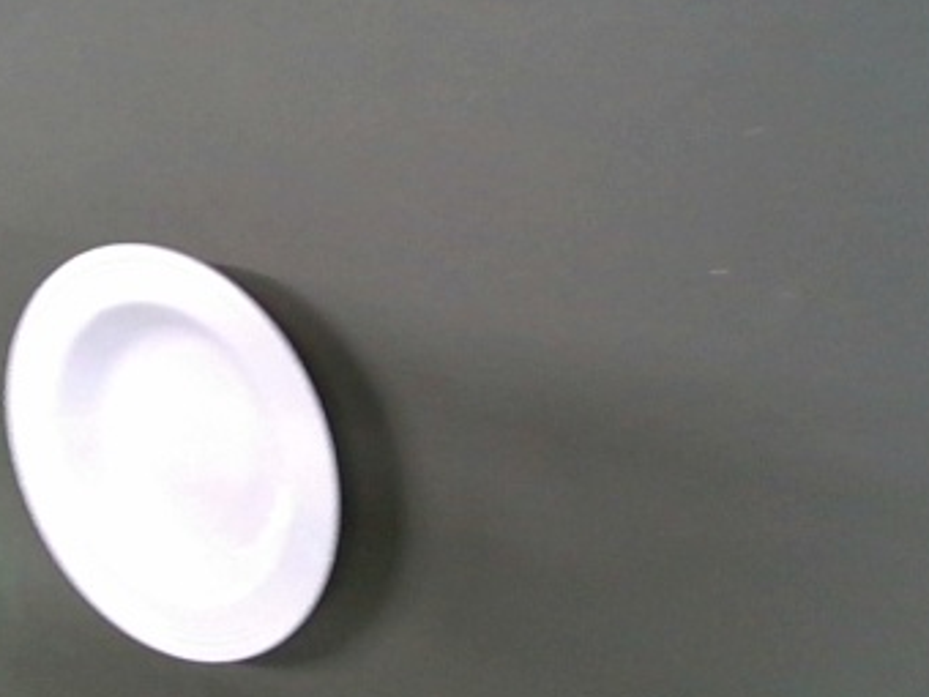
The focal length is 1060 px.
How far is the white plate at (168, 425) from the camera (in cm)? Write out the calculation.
True size ≈ 21.6 cm
Opposite edges: (93, 253), (253, 654)
Size in the image = √((253 − 93)² + (654 − 253)²) = 432 px
Distance from the camera = focal length × true size / size in the image = 1060 × 21.6 / 432 = 53.0 cm
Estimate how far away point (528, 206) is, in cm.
43.4
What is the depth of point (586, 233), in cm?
42.3
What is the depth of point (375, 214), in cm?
47.3
